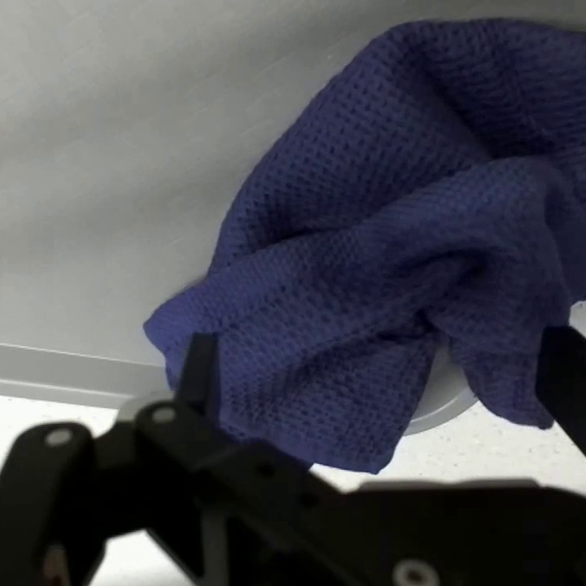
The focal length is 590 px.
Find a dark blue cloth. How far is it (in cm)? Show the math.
Location: (477, 190)
Endpoints: (331, 80), (567, 320)
Size in the image = √((567 − 331)² + (320 − 80)²) = 337 px
Real size ≈ 12.3 cm
Depth = focal length × real size ÷ size in the image = 590 × 12.3 ÷ 337 = 21.5 cm
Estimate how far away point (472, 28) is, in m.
0.21
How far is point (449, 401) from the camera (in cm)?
31.3
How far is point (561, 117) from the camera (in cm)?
21.8
